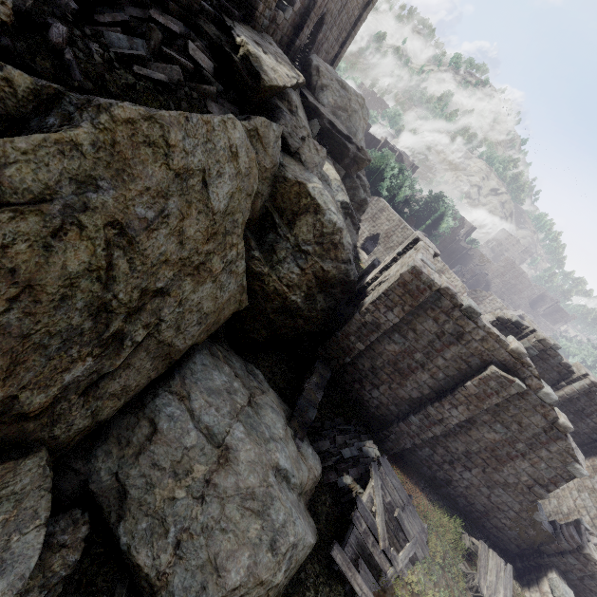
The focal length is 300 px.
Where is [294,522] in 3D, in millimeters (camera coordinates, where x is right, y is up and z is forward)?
(-93, -5519, 7517)

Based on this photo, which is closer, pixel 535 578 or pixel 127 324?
pixel 127 324

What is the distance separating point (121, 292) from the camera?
607 cm

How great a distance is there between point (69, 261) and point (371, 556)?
474 inches

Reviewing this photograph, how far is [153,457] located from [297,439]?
4.70 metres

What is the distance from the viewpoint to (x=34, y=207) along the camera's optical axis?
14.7 feet

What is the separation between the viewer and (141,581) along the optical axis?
243 inches

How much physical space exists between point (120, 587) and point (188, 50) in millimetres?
13001

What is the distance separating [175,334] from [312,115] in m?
15.2

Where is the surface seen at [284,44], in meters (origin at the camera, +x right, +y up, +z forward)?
(-0.77, 13.71, 16.28)

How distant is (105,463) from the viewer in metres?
7.01

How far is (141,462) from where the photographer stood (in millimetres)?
7179

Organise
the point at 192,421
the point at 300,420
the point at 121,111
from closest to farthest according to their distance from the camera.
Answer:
the point at 121,111
the point at 192,421
the point at 300,420

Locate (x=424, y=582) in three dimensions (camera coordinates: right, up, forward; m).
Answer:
(4.58, -10.28, 11.10)

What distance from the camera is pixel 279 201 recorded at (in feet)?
36.0

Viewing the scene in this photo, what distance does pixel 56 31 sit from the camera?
562 centimetres

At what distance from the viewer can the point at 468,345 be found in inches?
473

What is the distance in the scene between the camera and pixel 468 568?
12.8 meters

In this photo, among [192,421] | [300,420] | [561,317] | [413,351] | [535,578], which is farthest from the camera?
[561,317]

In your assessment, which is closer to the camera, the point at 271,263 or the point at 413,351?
the point at 271,263

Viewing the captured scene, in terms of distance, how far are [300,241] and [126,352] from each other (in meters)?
7.11

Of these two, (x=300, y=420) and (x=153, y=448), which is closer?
(x=153, y=448)

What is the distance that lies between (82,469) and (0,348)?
12.3 ft
